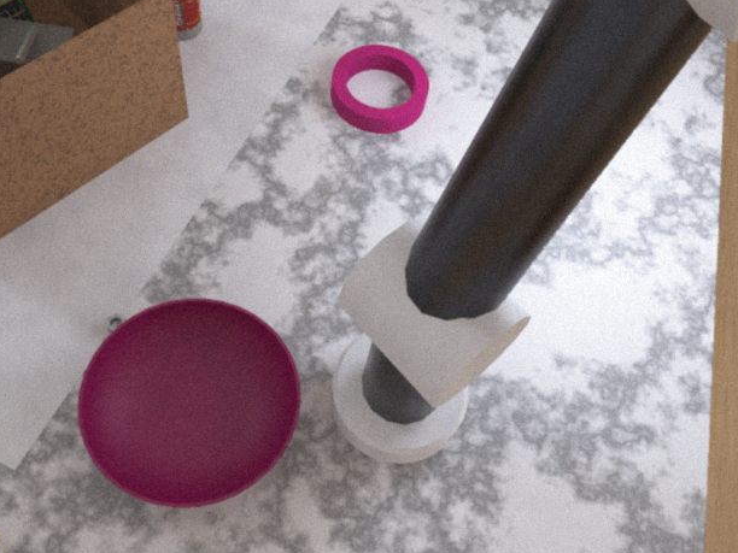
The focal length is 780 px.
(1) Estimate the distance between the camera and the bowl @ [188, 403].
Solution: approx. 66.7 cm
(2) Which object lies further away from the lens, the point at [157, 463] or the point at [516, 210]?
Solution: the point at [157, 463]
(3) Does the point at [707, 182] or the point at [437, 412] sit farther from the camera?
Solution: the point at [707, 182]
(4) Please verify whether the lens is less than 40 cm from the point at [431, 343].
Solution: no
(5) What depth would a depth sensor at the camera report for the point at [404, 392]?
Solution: approx. 58.5 cm
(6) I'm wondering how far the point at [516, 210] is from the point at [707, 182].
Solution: approx. 52.6 cm
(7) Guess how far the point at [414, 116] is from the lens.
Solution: approx. 83.4 cm
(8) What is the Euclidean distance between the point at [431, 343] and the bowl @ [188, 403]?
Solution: approx. 27.1 cm
